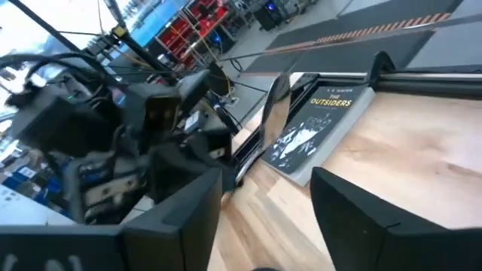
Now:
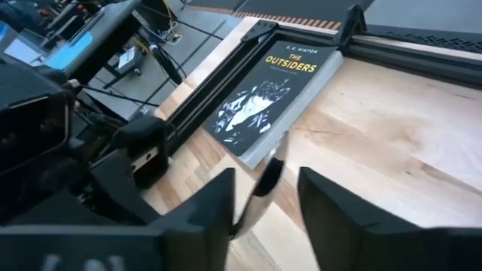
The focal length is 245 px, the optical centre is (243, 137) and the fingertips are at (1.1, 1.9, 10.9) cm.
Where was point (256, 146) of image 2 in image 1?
[304, 166]
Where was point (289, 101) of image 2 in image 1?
[330, 129]
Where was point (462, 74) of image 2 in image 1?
[478, 91]
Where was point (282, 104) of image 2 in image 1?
[325, 132]
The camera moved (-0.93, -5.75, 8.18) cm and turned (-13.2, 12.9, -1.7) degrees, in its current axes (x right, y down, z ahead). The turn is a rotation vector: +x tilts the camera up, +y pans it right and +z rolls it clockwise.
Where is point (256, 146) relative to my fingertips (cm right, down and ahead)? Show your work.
Same point in image 1: (304, 166)
Lens distortion: small
Without the rotation = (304, 166) rotated by (13.2, -12.9, 1.7) degrees = (247, 110)
Parallax in y = 110 - 146 = -36 px
Pixels from centre = 110 - 137 = -27 px
Depth = (focal length * move down - pixels from centre * move ahead) / parallax = (245 * (-5.75) - (-27) * 8.18) / (-36) = (-1408.75 - (-220.86)) / (-36) = -1187.89 / (-36) = 33.0 cm
Right of the camera = (x - centre x) * depth / focal length = (256 - 243) * 33.0 / 245 = 1.8 cm
Down from the camera = (y - centre y) * depth / focal length = (146 - 137) * 33.0 / 245 = 1.2 cm
From the fingertips = (right, down, depth) - fingertips = (1.8, 1.2, 33.0) - (1.1, 1.9, 10.9) = (0.7, -0.7, 22.1) cm
Between the fingers? no
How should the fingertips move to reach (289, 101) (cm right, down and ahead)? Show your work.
Same point in image 1: (330, 129)
Lens distortion: small
Without the rotation = (330, 129) rotated by (13.2, -12.9, 1.7) degrees = (274, 75)
Parallax in y = 75 - 101 = -26 px
Pixels from centre = 75 - 137 = -62 px
Depth = (focal length * move down - pixels from centre * move ahead) / parallax = (245 * (-5.75) - (-62) * 8.18) / (-26) = (-1408.75 - (-507.16)) / (-26) = -901.59 / (-26) = 34.7 cm
Right of the camera = (x - centre x) * depth / focal length = (289 - 243) * 34.7 / 245 = 6.5 cm
Down from the camera = (y - centre y) * depth / focal length = (101 - 137) * 34.7 / 245 = -5.1 cm
From the fingertips = (right, down, depth) - fingertips = (6.5, -5.1, 34.7) - (1.1, 1.9, 10.9) = (5.4, -7.0, 23.8) cm
Between the fingers? no
